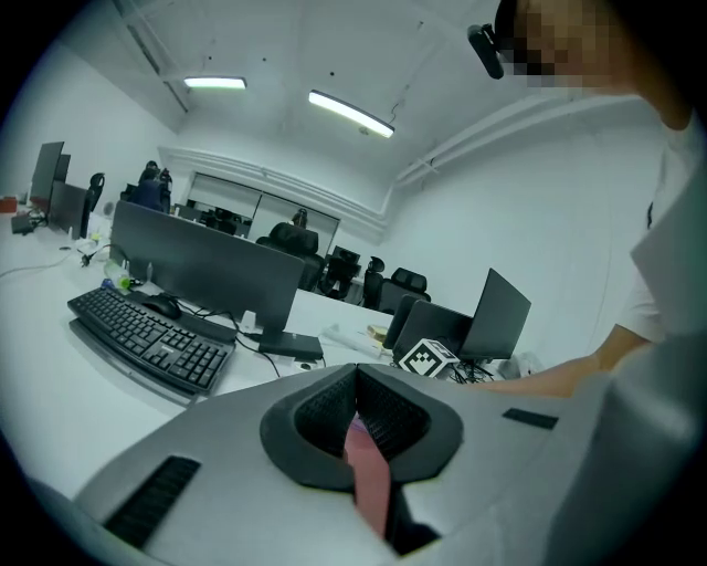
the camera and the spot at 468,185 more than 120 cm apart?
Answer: yes
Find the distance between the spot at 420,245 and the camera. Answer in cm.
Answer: 233.7 cm
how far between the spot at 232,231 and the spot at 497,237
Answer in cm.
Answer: 320.1 cm
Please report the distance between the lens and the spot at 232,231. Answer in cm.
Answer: 203.1 cm
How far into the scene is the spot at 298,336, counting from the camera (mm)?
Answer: 496 mm
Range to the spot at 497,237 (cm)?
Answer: 125.5 cm
